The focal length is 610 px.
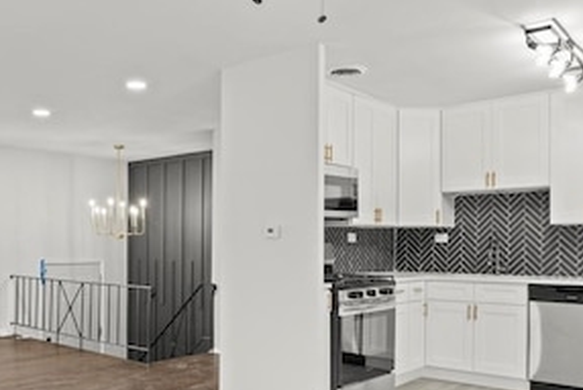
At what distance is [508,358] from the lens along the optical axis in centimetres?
531

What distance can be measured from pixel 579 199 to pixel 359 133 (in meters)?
1.91

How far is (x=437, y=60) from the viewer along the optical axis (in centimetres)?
454

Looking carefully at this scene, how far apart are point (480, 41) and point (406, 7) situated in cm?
84

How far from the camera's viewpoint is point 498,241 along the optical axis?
6.07m

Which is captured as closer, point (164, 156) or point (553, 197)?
point (553, 197)

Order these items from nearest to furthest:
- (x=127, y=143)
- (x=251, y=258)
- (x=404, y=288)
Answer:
(x=251, y=258), (x=404, y=288), (x=127, y=143)

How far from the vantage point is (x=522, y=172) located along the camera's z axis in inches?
221

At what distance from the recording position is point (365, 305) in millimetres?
4767

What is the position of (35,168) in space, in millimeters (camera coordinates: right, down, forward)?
(-3732, -373, 8650)

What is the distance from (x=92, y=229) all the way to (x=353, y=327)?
234 inches

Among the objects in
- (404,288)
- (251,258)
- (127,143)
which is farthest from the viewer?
(127,143)

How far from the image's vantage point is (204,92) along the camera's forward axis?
5494 mm

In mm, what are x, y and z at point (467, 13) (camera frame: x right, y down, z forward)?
(993, -1020, 3693)

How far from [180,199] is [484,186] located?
15.1 feet

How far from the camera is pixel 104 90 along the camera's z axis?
539cm

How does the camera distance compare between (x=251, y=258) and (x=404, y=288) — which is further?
(x=404, y=288)

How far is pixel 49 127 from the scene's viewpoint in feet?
23.0

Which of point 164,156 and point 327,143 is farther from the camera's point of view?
point 164,156

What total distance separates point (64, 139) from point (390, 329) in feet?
16.5

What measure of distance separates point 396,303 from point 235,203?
1.73 m

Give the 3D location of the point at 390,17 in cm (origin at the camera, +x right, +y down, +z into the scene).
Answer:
(56, -102, 372)

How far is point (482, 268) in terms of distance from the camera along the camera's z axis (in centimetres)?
611
